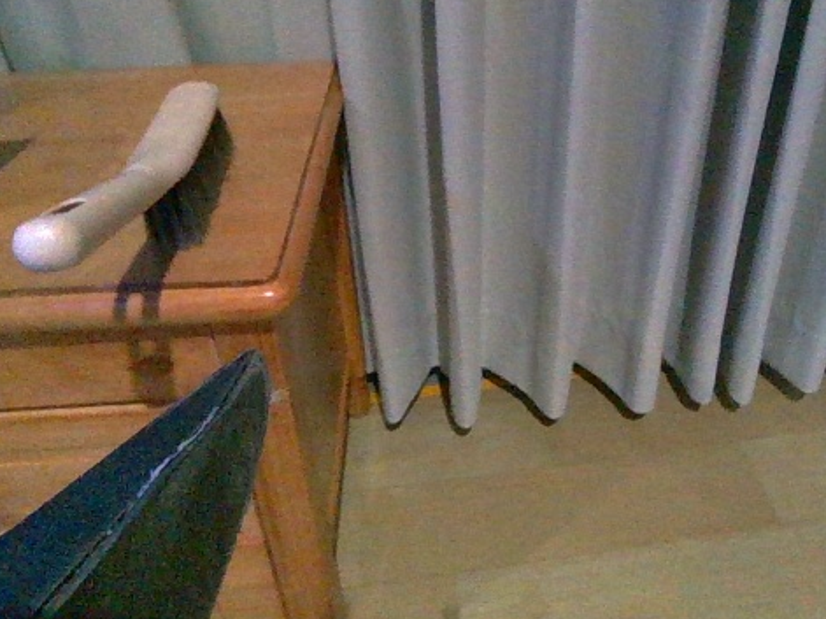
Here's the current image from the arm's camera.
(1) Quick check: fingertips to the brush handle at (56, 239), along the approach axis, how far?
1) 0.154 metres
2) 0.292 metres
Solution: 1
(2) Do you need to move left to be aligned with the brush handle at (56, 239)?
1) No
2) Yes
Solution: 2
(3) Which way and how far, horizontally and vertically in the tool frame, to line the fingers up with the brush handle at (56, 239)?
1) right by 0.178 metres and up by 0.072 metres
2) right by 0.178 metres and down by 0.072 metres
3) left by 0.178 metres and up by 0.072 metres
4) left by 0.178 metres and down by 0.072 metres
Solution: 4
